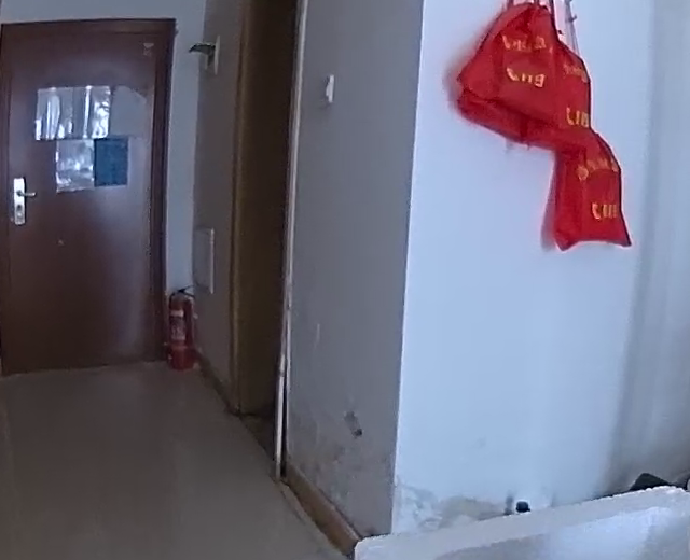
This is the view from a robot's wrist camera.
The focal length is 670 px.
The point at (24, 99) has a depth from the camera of 338 centimetres.
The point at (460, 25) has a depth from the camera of 142 centimetres.
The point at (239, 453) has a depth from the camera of 252 centimetres.
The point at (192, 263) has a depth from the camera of 386 centimetres.
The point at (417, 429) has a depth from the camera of 154 centimetres.
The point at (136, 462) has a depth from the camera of 242 centimetres.
